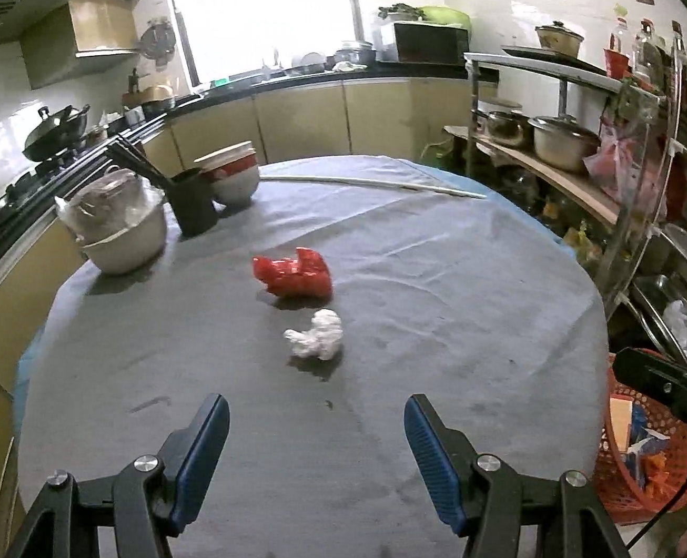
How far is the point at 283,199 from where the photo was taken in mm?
586

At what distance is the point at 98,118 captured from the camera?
1.320 metres

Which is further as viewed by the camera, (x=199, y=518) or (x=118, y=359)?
(x=118, y=359)

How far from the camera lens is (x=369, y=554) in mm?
161

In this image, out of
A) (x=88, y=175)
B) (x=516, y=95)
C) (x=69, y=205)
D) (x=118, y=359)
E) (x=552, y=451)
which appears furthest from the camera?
(x=516, y=95)

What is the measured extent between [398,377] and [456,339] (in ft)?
0.243

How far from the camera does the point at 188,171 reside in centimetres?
51.4

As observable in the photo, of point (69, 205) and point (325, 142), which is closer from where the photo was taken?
point (69, 205)

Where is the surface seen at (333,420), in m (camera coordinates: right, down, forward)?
(-0.007, 0.117, 0.249)

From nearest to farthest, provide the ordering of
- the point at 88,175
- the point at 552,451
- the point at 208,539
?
the point at 208,539, the point at 552,451, the point at 88,175

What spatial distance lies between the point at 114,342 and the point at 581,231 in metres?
1.027

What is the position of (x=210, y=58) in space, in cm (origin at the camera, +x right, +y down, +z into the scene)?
(-81.3, -148.5, 162.5)

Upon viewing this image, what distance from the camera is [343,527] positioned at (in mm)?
179

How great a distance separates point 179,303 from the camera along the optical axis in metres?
0.384

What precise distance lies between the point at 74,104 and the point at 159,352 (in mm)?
1865

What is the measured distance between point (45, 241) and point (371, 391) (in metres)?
0.746

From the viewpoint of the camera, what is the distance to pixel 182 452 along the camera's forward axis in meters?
0.074

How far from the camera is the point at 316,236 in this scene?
46.8 centimetres

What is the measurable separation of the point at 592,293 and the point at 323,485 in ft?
1.241

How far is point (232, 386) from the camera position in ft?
0.922

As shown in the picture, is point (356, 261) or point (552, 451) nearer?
point (552, 451)

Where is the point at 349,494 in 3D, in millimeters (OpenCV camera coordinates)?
(7, 157, 199)

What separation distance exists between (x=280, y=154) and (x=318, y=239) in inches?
47.98
